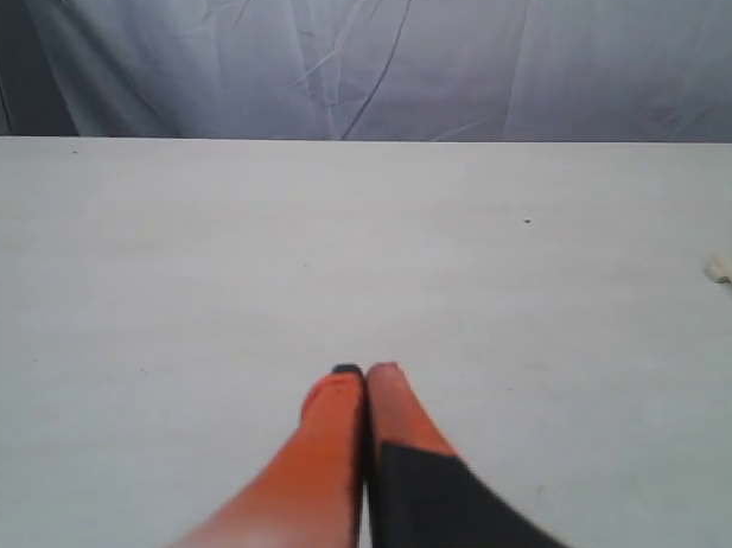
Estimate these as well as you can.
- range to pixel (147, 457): 31.3 cm
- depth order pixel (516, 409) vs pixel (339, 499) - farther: Pixel (516, 409)
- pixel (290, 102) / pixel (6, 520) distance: 61.8 cm
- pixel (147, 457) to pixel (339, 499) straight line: 27.5 cm
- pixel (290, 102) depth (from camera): 78.6 cm
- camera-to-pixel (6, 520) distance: 28.1 cm
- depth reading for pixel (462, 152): 67.9 cm
